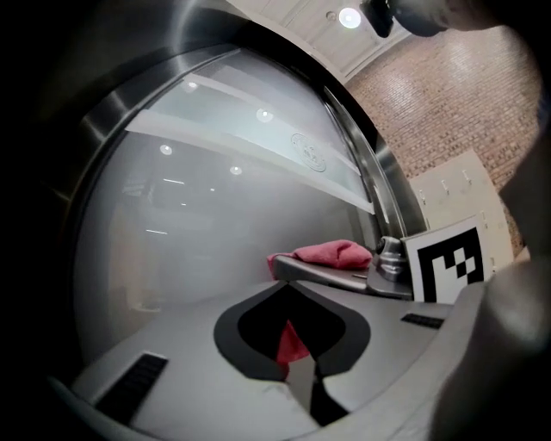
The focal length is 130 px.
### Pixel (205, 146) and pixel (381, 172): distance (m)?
As the crow flies, pixel (205, 146) to pixel (381, 172) is 0.595 metres.

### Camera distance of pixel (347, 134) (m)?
The camera is separated from pixel (347, 134) by 0.578 metres.

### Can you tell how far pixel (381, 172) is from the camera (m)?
In camera coordinates, pixel (381, 172) has a depth of 0.432 metres.

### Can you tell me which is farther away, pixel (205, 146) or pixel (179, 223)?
Between pixel (205, 146) and pixel (179, 223), the one lying at greater depth is pixel (205, 146).

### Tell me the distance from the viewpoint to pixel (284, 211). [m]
In this image, the depth of pixel (284, 211) is roughly 0.216 metres.

